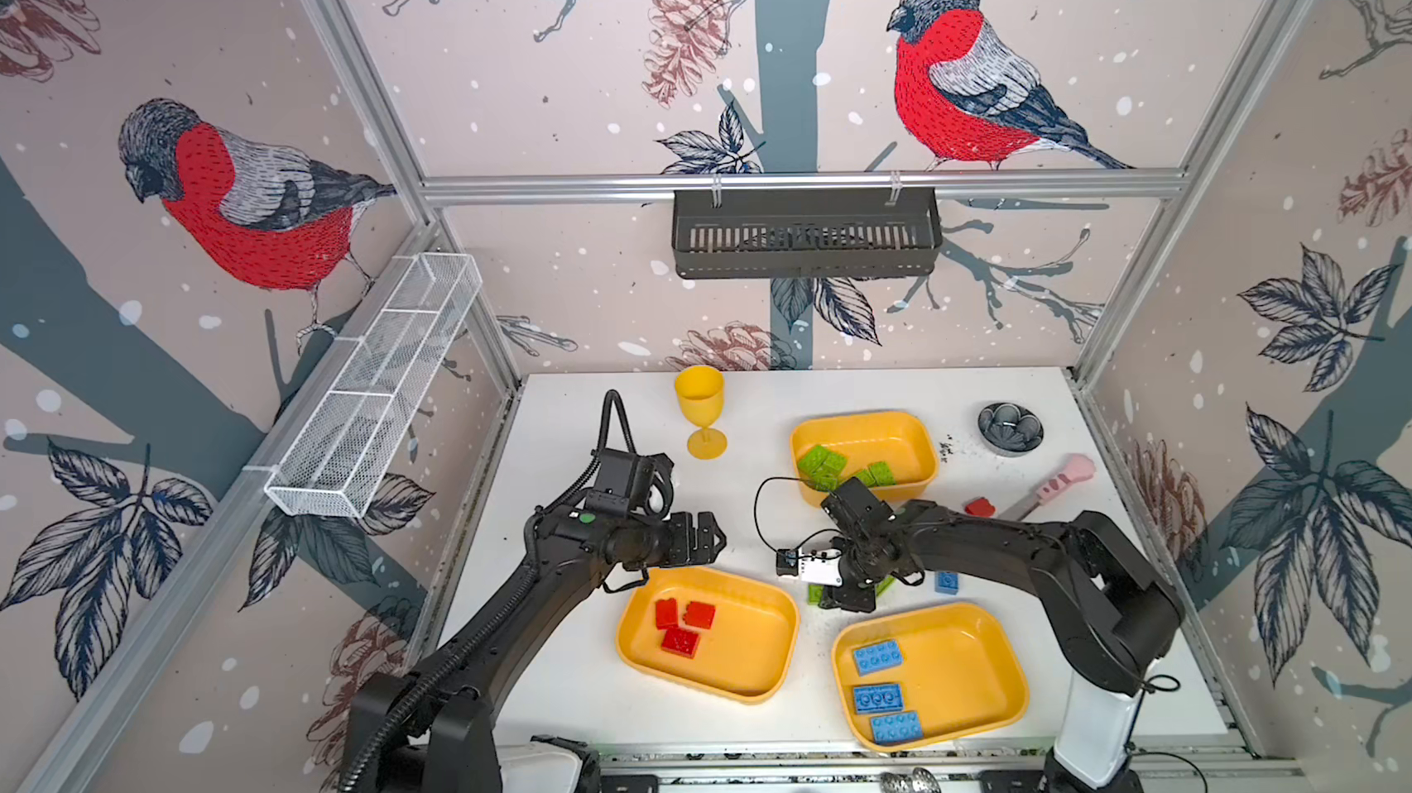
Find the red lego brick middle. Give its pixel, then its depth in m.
(696, 614), 0.907 m
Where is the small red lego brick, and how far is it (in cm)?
(665, 610), 91.7 cm
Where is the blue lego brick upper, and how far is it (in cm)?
(881, 697), 81.2 cm
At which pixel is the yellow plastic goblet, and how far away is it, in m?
(699, 389), 1.056 m
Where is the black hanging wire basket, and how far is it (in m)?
(715, 236), 0.972 m
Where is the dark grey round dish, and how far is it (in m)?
(1006, 427), 1.133 m
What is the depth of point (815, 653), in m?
0.88
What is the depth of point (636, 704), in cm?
83.9
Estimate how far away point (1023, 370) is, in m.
1.28
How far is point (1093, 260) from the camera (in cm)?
109.3
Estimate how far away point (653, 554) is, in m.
0.73
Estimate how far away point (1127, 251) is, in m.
1.09
